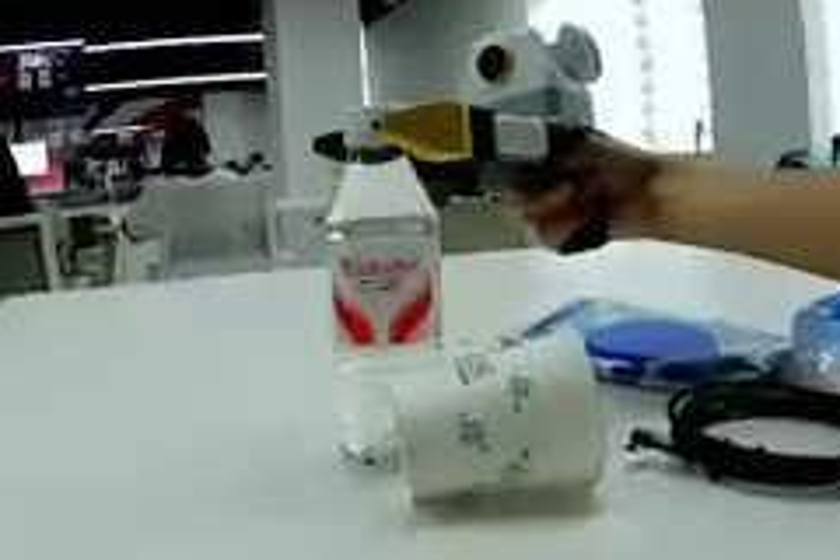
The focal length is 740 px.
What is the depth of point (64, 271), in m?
2.487
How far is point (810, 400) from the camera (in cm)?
36.9
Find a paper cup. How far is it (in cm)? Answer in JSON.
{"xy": [495, 418], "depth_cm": 30.7}
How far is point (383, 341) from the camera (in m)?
0.338
